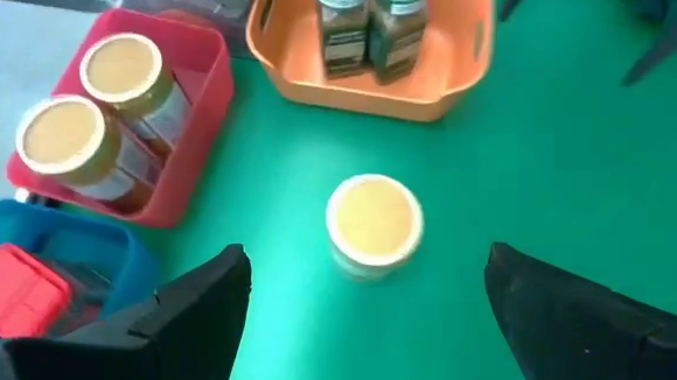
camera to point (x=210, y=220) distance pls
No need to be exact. 354mm
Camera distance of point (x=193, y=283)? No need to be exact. 77mm
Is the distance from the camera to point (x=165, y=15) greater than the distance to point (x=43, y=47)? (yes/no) no
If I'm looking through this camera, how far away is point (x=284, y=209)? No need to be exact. 358mm
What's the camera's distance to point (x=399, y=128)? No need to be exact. 386mm
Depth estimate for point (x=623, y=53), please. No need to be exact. 414mm
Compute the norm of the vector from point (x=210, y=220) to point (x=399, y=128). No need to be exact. 207mm
